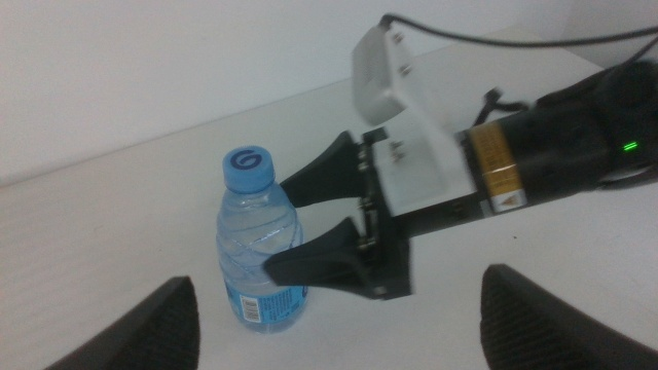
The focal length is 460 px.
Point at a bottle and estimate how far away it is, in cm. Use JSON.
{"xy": [259, 227], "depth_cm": 30.8}
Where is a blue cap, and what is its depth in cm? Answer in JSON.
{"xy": [248, 164], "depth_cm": 29.3}
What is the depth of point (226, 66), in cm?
59.1
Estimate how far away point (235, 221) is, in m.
0.30
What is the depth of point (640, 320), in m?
0.39
